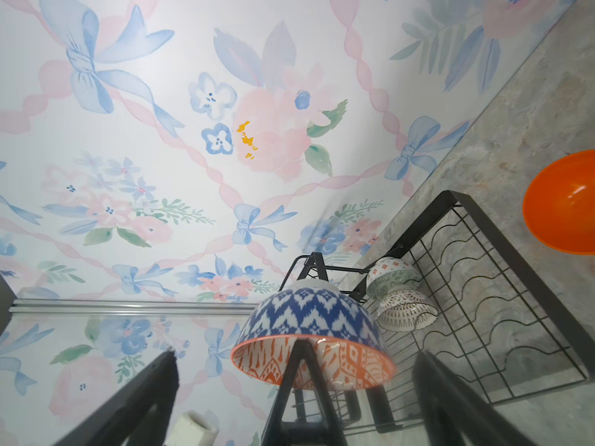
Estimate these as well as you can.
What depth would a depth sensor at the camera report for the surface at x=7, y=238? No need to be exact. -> 22 inches
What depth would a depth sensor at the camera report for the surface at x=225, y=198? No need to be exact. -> 22 inches
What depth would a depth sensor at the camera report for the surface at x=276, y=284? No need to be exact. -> 34 inches
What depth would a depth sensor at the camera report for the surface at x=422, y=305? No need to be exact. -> 20 inches
